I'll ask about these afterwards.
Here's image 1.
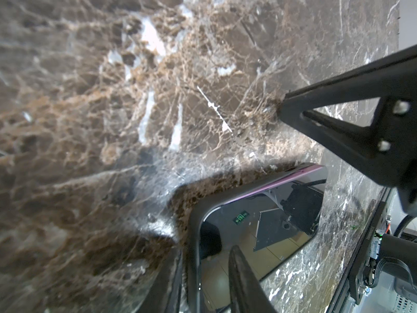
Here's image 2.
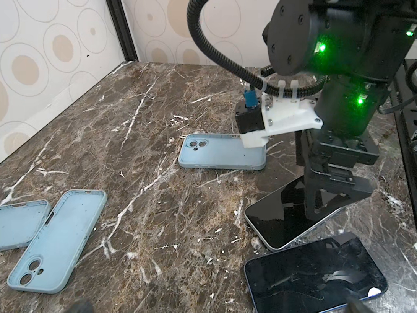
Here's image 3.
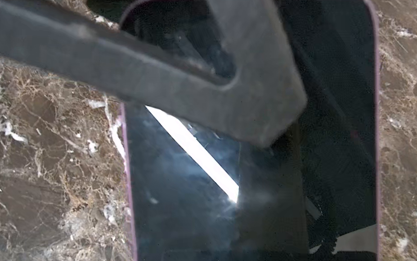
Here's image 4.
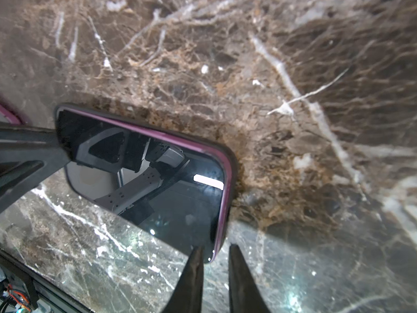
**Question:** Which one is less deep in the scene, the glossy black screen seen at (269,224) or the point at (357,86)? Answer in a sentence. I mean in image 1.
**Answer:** The point at (357,86) is nearer the lens.

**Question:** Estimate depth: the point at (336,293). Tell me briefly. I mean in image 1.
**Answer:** Close to 261 millimeters.

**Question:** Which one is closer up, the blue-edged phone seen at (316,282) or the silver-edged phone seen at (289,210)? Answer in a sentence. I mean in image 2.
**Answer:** The blue-edged phone is closer to the camera.

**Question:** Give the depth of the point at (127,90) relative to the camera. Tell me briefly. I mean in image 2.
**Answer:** 666 millimeters.

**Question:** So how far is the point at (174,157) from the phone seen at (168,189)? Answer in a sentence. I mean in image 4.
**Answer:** I get 22 millimeters.

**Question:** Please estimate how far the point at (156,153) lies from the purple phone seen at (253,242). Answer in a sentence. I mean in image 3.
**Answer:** They're about 35 millimeters apart.

